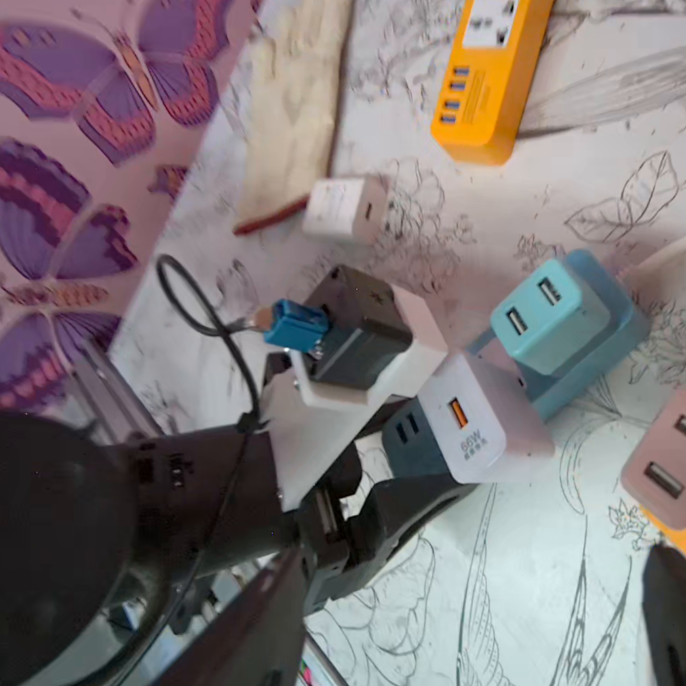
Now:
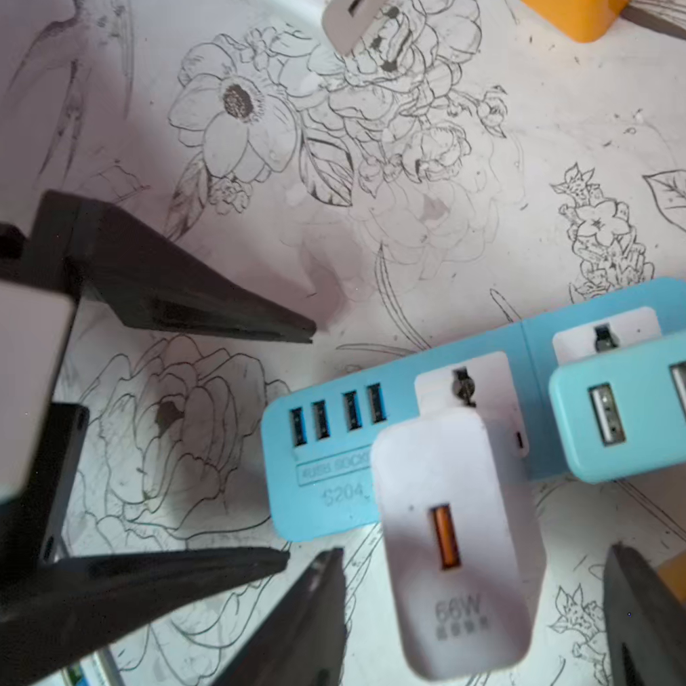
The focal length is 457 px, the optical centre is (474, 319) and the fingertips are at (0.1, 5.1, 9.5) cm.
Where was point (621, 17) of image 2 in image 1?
[518, 139]
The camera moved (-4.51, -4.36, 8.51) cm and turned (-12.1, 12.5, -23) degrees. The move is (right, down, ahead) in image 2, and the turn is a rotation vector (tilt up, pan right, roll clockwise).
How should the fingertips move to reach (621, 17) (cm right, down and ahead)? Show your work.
In image 1: (518, 139)
Lens distortion: small, but non-square pixels can throw off triangulation
Depth by eye ≈ 20.4 cm
Right of the camera ≈ 6.6 cm
Down from the camera ≈ -12.6 cm
Offset = (right, down, depth) − fingertips = (6.6, -12.6, 20.4) − (0.1, 5.1, 9.5) = (6.5, -17.7, 10.9) cm
Is that point where the fingertips would close? no
